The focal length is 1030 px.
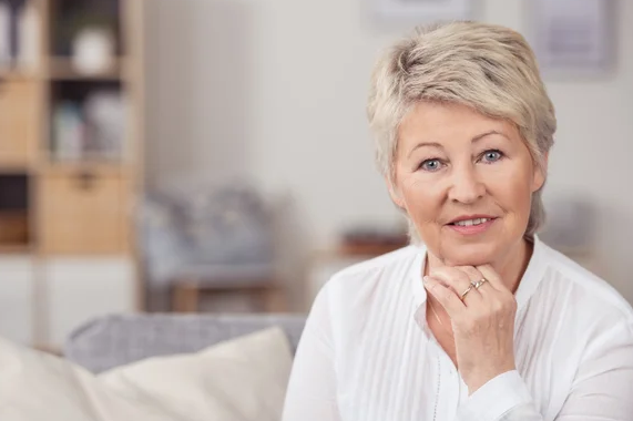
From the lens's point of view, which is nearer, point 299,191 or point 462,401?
point 462,401

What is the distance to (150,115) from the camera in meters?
5.11

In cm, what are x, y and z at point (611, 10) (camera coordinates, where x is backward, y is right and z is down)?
(-516, 148, -100)

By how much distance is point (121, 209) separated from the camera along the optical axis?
4.63 meters

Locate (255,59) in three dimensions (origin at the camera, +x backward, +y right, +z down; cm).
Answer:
(-510, -30, -75)

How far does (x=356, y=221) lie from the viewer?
16.9 feet

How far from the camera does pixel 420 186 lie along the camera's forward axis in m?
1.29

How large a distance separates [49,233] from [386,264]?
3.37 meters

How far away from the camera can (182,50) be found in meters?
5.09

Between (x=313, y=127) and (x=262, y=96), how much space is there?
11.7 inches

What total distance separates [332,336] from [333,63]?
3.78 meters

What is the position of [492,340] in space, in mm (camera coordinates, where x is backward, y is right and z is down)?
(-1242, 213, 157)

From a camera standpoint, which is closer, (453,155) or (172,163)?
(453,155)

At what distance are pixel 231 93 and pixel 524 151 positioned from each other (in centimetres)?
395

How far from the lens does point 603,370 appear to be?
48.6 inches

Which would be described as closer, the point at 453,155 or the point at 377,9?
the point at 453,155

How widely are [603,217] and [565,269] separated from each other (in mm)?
3954

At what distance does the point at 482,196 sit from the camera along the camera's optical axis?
4.11ft

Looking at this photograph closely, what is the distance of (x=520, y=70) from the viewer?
1.24m

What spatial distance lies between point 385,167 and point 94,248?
344 centimetres

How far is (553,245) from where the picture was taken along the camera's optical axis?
4.85 m
